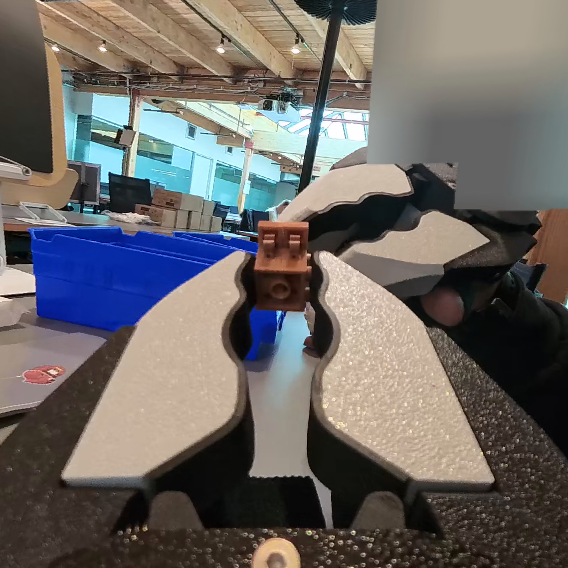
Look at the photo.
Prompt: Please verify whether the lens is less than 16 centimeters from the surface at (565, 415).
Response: no

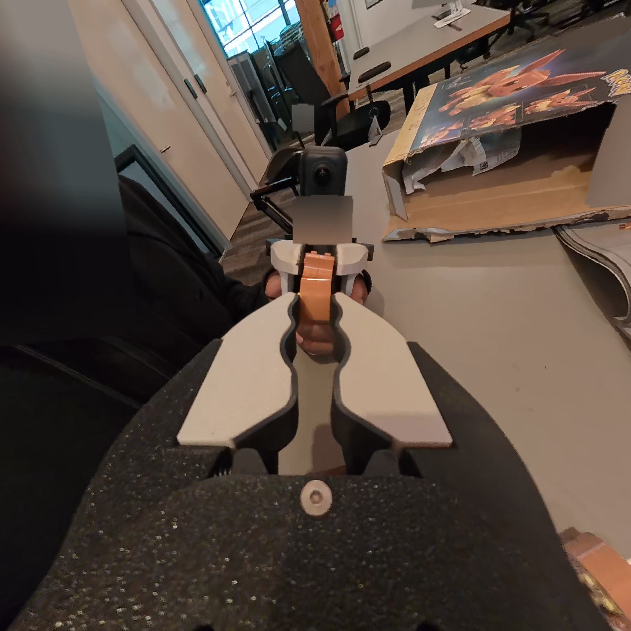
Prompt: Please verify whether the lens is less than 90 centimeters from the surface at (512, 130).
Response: yes

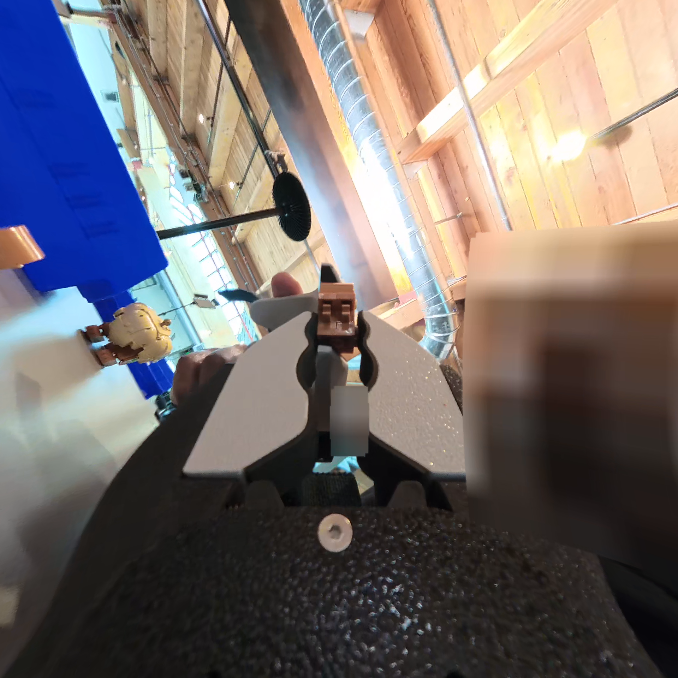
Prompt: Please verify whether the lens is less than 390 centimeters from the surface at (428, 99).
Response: yes

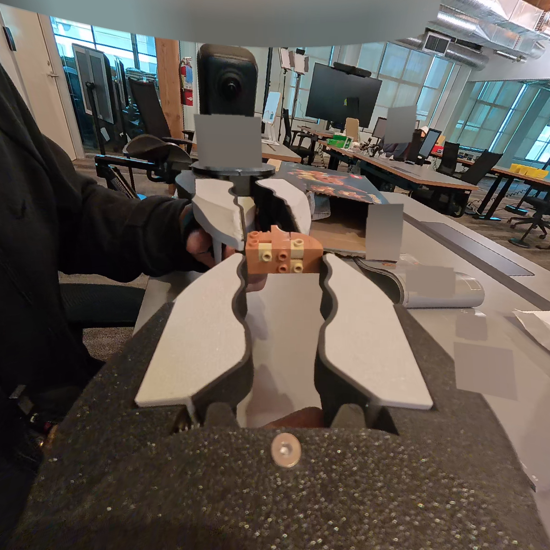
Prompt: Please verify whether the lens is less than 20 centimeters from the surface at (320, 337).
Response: yes

